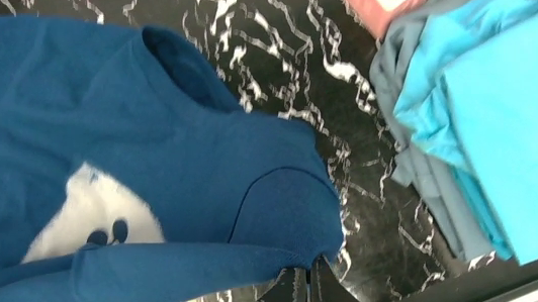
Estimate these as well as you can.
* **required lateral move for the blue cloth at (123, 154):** Left.
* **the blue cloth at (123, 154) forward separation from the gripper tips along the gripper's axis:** 8.0 in.
